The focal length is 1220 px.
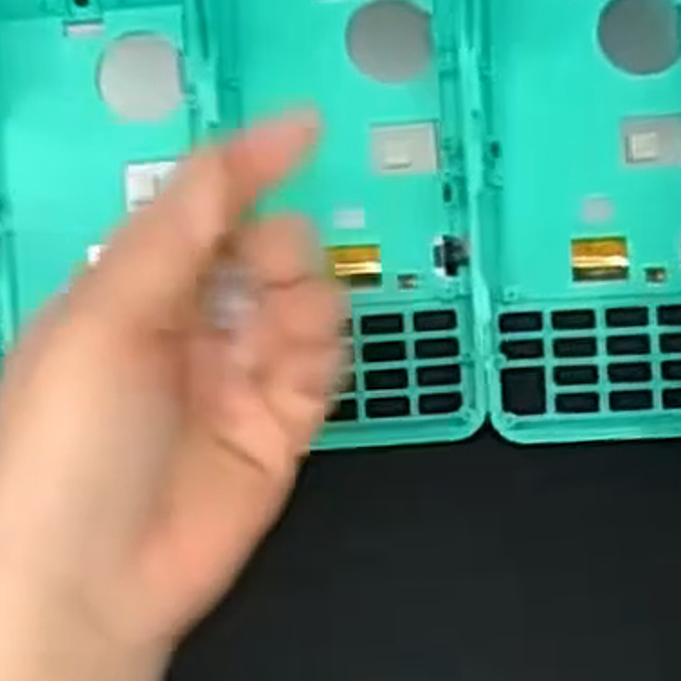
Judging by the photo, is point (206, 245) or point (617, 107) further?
point (617, 107)

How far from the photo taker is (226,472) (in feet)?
0.980

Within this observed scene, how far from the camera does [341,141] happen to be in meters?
0.377

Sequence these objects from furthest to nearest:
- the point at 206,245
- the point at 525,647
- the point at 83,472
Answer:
the point at 525,647, the point at 206,245, the point at 83,472

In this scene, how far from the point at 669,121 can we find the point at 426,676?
21.0 cm

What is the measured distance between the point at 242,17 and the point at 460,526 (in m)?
0.191

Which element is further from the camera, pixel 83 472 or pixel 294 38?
pixel 294 38

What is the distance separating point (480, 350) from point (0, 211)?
14.9 cm

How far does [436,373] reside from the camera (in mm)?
370

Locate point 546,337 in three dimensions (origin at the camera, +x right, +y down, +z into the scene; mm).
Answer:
(62, 0, 371)

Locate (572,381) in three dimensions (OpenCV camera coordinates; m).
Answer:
(0.070, 0.013, 0.370)

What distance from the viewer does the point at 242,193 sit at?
11.98 inches

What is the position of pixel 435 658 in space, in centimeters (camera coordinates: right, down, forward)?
(3.5, 11.7, 43.8)

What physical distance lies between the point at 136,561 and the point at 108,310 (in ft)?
0.188

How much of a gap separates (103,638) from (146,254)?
89 millimetres

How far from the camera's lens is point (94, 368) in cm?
27.4

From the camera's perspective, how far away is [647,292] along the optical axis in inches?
14.55

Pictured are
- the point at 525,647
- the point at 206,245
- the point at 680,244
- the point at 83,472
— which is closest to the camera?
the point at 83,472

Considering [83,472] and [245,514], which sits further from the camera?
[245,514]

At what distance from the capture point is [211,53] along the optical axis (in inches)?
14.14

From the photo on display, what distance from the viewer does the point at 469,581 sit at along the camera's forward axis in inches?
17.32

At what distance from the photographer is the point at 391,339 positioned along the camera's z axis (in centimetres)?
37.1

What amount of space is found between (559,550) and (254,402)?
0.565ft
